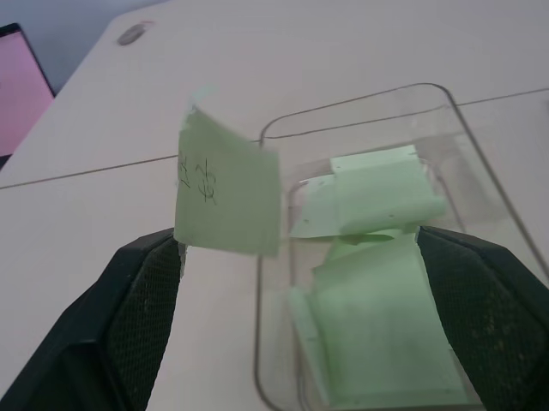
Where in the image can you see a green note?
(226, 193)

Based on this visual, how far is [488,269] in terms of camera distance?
0.07m

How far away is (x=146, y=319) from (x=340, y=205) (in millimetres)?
154

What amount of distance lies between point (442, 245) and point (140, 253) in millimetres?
75

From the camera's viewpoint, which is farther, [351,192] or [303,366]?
[351,192]

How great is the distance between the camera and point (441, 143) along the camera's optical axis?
0.749ft

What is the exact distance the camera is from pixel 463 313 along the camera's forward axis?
3.05 inches

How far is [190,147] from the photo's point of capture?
10.5 cm

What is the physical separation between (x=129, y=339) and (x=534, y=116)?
263 mm

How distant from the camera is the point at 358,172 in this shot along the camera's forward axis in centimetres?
21.6

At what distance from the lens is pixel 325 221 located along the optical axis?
20.4 cm

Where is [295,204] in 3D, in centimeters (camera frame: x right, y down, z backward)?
(1.4, -0.1, -22.5)

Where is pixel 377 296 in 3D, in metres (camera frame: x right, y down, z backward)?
(0.051, 0.045, -0.166)

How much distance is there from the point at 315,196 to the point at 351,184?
24mm

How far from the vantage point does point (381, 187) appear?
202 mm

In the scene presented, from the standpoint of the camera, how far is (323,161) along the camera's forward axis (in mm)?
247

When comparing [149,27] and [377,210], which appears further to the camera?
[149,27]

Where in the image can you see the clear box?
[359,98]

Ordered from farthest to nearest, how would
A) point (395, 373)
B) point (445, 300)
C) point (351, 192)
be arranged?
1. point (351, 192)
2. point (395, 373)
3. point (445, 300)
